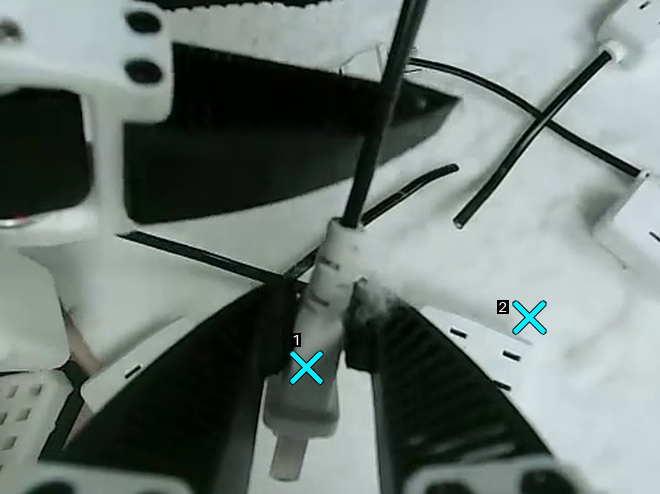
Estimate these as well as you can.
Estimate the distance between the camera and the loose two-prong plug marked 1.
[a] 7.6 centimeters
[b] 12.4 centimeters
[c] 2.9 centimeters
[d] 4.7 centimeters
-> [b]
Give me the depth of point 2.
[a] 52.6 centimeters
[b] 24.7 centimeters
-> [b]
